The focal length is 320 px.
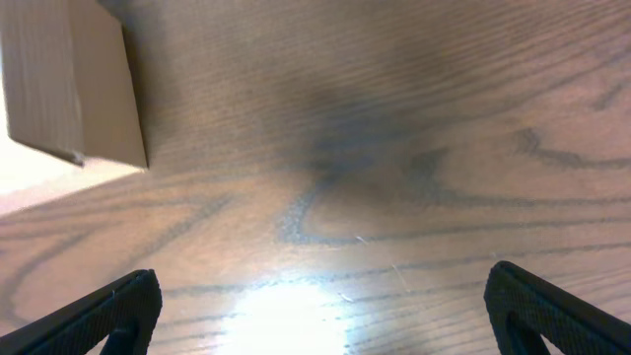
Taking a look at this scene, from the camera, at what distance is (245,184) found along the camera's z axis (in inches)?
9.27

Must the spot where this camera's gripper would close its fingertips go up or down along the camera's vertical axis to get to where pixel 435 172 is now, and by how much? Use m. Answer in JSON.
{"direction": "up", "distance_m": 0.038}

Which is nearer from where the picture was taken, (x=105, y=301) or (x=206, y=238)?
(x=105, y=301)

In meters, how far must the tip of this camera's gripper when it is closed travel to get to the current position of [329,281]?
0.129

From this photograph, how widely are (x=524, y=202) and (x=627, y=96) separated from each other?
0.318ft

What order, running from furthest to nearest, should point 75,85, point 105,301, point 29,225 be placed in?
point 29,225 → point 75,85 → point 105,301

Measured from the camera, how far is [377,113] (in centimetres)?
22.9

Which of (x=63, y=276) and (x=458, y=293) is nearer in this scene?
(x=458, y=293)

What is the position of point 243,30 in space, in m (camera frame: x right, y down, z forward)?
(-0.055, -0.116, 0.253)

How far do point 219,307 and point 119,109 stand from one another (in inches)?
6.32

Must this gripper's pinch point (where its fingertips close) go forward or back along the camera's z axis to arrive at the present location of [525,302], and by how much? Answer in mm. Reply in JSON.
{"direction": "back", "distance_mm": 24}

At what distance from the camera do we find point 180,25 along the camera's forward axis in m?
0.261

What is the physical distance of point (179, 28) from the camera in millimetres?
261

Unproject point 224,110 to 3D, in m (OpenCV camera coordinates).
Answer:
(-0.068, -0.050, 0.246)

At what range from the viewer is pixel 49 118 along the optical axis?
16.9 cm

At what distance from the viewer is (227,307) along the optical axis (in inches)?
8.87

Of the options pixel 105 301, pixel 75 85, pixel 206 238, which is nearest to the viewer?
pixel 105 301

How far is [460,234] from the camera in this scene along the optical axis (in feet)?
0.691

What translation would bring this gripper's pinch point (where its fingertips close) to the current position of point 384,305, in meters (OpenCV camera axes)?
(0.048, 0.051, 0.117)

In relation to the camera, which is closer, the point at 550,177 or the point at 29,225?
the point at 550,177

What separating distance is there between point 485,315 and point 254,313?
0.174m

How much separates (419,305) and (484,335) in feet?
0.442

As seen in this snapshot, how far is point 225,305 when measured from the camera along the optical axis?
0.740ft

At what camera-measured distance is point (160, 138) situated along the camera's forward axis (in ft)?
0.820

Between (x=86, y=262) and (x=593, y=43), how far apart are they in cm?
39.8

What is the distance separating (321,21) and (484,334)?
23.1cm

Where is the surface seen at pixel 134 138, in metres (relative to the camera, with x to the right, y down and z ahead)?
(-0.135, -0.029, 0.242)
